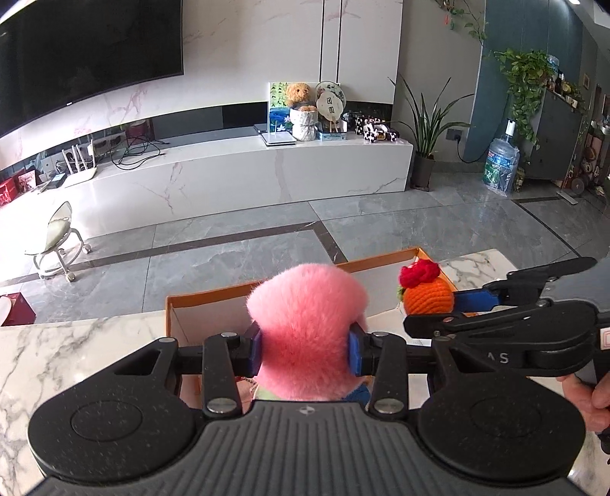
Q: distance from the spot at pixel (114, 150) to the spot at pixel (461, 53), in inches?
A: ~88.3 in.
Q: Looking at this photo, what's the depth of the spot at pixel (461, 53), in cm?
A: ~137.6 cm.
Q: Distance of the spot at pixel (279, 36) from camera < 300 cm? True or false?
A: True.
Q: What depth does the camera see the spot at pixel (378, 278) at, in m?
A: ~0.336 m.
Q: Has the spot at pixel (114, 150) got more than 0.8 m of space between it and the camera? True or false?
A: True.
